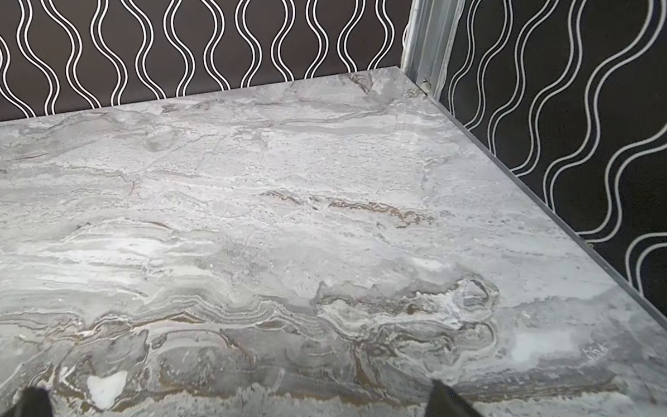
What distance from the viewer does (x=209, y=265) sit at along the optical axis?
24.0 cm

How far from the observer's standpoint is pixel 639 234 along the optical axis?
0.319 meters

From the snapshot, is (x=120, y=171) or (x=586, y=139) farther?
(x=586, y=139)

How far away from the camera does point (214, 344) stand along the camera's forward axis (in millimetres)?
203

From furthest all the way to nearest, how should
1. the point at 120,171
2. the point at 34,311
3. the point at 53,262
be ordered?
the point at 120,171, the point at 53,262, the point at 34,311

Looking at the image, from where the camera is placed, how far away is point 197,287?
227mm

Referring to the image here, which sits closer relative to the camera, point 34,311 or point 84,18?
point 34,311

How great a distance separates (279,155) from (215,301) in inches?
5.88

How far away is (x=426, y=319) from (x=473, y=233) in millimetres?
79

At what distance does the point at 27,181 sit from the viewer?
281 mm

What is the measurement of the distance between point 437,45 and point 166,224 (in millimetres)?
376

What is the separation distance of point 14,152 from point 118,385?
0.277 meters

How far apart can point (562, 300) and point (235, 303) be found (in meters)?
0.185

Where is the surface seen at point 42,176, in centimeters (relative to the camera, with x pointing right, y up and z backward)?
(-26.1, 2.6, -28.7)

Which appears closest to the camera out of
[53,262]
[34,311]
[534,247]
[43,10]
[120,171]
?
[34,311]

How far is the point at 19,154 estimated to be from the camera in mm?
305

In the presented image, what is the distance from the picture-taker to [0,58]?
343 mm

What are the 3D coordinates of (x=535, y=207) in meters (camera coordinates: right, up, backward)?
(0.135, 0.001, -0.306)

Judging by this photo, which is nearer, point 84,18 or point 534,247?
point 534,247

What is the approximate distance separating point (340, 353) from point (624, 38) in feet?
0.898

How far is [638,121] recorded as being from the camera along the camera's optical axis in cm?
30.4

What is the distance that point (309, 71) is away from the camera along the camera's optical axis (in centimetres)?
47.5

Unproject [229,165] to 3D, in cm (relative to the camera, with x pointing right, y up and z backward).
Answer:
(-9.2, 3.5, -31.7)
